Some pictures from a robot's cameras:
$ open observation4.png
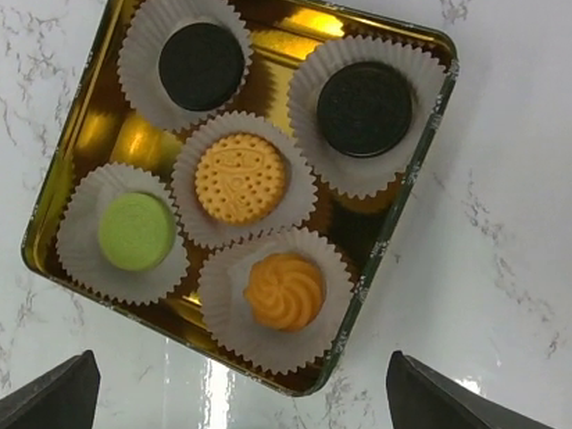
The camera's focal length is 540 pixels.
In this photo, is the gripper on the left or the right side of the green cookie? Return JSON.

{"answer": "right"}

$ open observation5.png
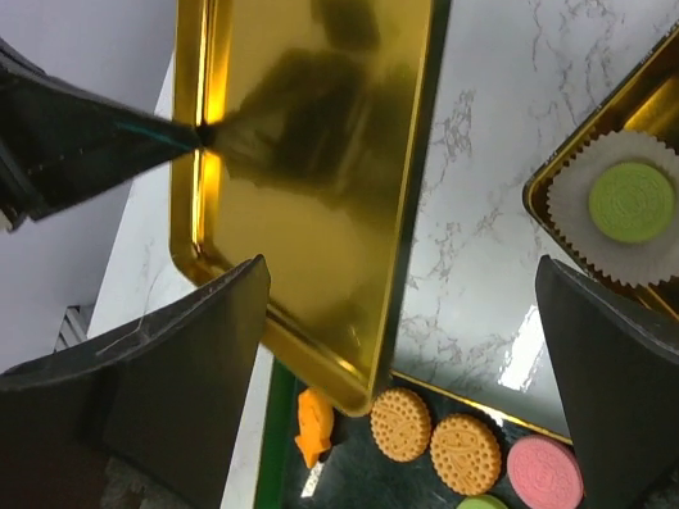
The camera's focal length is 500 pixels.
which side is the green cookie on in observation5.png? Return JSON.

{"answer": "right"}

